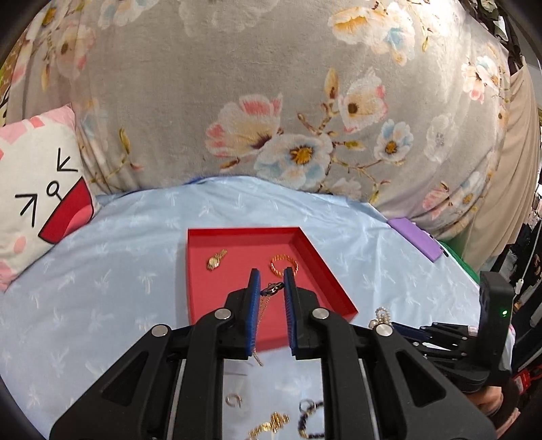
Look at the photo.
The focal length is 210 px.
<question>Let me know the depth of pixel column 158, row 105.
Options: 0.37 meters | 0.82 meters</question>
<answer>0.37 meters</answer>
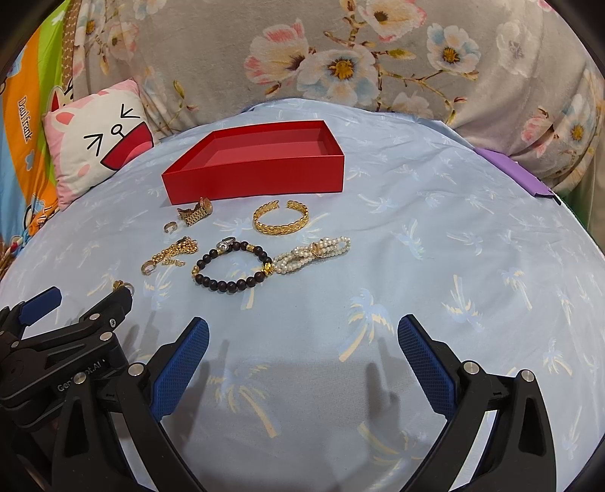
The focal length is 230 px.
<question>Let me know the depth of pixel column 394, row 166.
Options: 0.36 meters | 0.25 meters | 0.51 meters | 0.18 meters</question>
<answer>0.36 meters</answer>
